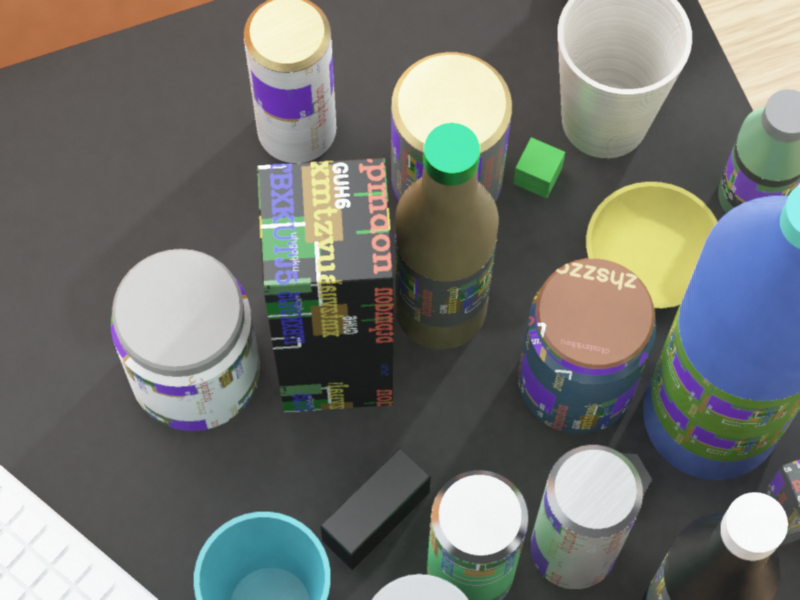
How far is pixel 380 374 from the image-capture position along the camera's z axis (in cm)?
112.0

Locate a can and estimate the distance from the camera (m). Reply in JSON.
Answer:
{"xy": [477, 534], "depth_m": 1.008}

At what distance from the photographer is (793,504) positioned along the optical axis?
3.527ft

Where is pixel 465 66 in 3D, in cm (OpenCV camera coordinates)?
(4.1, -14.4, 114.3)

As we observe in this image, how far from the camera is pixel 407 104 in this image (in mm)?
1133

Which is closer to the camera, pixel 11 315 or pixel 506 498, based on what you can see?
pixel 506 498

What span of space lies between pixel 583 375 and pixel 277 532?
0.20 m

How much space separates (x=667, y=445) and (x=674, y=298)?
10.3 cm

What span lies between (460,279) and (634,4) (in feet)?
0.76

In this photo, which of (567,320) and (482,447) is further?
(482,447)

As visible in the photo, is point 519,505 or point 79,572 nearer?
point 519,505

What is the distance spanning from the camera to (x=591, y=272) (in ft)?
3.55

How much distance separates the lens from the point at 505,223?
1.22m

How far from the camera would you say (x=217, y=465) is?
1161mm

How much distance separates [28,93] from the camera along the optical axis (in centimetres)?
125.8

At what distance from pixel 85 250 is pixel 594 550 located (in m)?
0.40

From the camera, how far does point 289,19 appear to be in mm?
1127

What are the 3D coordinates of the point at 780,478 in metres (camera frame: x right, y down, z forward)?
(0.223, 0.105, 1.084)
